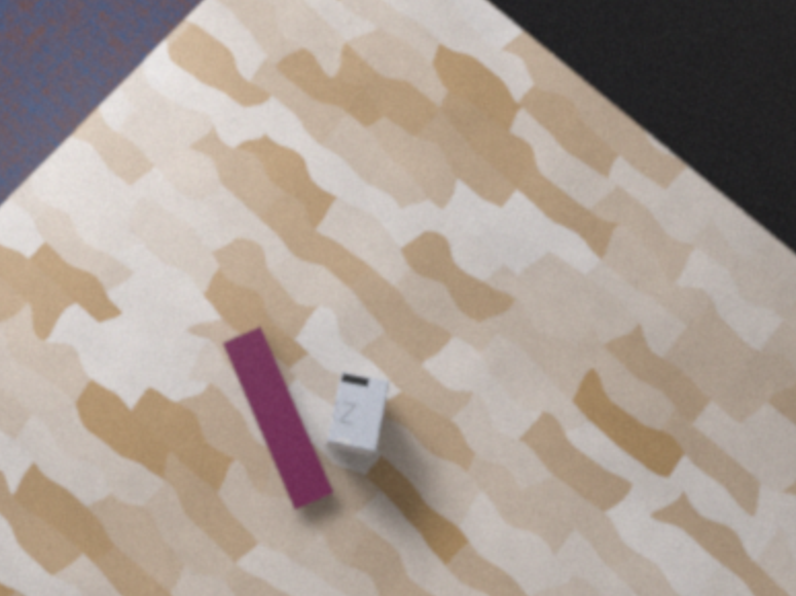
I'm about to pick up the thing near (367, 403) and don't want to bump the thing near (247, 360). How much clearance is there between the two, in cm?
0.7 centimeters

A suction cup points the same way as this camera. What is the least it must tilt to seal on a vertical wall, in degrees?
77°

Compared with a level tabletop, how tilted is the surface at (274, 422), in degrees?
0°

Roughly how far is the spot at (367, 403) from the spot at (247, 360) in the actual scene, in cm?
9.3 centimeters

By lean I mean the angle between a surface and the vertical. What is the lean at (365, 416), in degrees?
90°

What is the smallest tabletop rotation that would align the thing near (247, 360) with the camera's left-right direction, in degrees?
65°

